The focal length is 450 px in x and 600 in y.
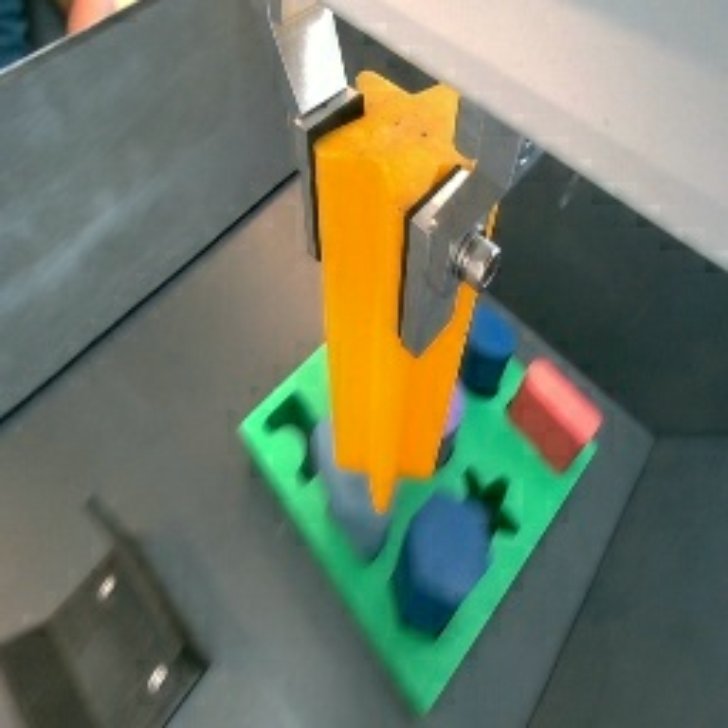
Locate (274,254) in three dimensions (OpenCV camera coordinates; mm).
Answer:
(-101, -102, 550)

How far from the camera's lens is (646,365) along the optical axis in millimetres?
430

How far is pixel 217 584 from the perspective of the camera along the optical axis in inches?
15.33

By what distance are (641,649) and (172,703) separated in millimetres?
362

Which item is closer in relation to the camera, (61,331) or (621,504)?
(621,504)

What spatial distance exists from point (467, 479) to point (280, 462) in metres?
0.16

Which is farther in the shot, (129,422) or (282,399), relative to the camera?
(129,422)

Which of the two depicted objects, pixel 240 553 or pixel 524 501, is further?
pixel 240 553

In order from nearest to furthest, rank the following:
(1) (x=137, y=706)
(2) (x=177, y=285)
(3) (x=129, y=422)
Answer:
(1) (x=137, y=706) < (3) (x=129, y=422) < (2) (x=177, y=285)

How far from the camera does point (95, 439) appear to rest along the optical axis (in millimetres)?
443

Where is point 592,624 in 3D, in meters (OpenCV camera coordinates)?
(0.197, 0.162, 0.365)

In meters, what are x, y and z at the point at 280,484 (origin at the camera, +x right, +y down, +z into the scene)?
(-0.064, 0.077, 0.376)

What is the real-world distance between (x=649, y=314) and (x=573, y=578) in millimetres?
197

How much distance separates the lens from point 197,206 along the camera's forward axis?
1.778 ft

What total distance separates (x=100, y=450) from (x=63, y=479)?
0.04 metres

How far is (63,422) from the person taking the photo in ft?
1.48

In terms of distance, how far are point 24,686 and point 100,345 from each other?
25.6 cm

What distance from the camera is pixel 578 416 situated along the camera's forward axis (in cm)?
35.0

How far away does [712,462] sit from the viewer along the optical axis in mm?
395

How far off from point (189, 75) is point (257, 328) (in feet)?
0.82

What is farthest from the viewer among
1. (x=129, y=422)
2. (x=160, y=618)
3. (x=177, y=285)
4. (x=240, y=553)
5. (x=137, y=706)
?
(x=177, y=285)

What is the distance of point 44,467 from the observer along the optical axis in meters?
0.43

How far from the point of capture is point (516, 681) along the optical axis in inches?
14.25
